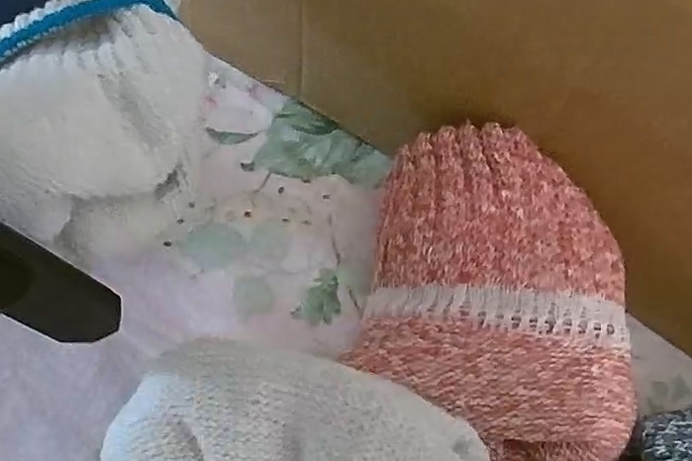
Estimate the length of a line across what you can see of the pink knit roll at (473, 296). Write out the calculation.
Actual size ~ 6.2 cm
Endpoints: (374, 273), (627, 332)
Size in pixels = sqrt((627 - 374)**2 + (332 - 273)**2) = 260 px
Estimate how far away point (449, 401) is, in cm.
15.5
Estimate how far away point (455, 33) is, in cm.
16.1
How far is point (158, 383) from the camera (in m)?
0.136
